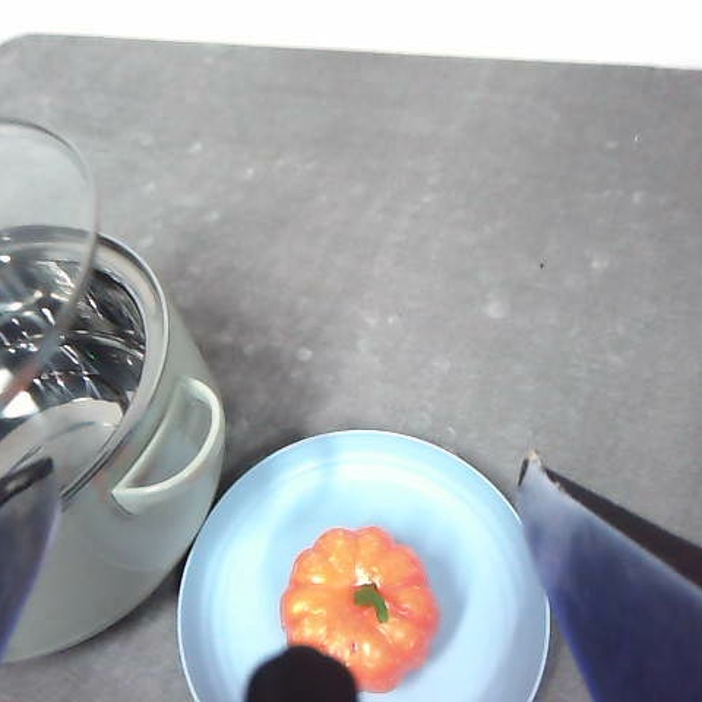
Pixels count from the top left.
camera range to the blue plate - 41.0 cm
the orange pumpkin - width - 7.5 cm
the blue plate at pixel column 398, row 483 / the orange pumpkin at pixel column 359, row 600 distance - 10.4 cm
